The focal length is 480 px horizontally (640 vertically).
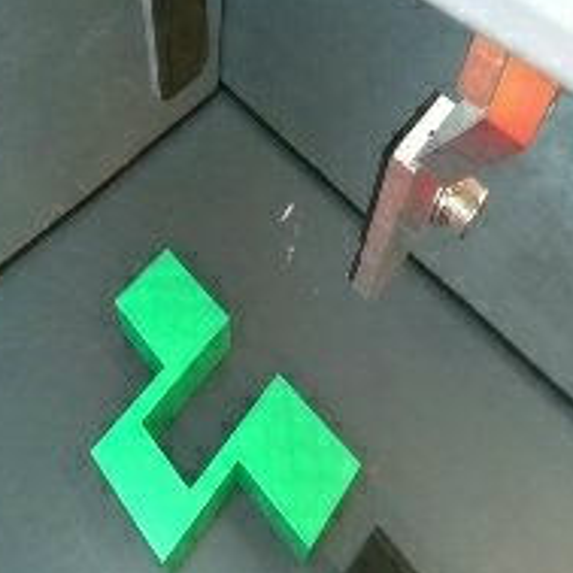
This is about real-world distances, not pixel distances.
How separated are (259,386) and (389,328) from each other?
9.7 cm

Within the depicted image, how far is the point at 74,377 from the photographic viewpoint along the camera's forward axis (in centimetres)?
30.2

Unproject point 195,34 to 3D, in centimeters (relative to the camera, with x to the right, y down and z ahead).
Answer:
(-3.2, -6.6, 16.1)

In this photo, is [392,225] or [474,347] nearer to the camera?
[392,225]

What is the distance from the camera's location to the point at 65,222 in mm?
354

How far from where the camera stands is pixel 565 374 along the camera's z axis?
1.063 ft

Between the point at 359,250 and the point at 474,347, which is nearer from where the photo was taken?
the point at 359,250

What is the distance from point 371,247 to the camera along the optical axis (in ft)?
0.427

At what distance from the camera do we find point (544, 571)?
0.283m

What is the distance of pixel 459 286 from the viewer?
34.9cm

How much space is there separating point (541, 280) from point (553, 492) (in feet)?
0.322

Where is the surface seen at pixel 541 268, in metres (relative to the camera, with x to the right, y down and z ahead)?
(0.165, -0.009, 0.326)

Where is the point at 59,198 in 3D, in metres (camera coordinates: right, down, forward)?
(-0.174, -0.050, 0.346)

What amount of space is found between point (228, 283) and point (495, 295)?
0.604 ft

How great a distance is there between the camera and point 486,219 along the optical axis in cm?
33.9

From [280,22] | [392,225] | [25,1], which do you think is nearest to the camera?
[392,225]

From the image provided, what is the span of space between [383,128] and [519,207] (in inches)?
4.01

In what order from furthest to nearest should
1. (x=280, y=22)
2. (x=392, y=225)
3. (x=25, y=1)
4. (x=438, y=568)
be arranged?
(x=280, y=22) > (x=25, y=1) > (x=438, y=568) > (x=392, y=225)

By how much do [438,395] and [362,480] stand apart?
0.227 feet

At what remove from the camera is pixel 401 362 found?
33.0 cm

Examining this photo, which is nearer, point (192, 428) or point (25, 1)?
point (192, 428)

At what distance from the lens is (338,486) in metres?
0.260

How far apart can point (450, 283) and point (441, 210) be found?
245 millimetres
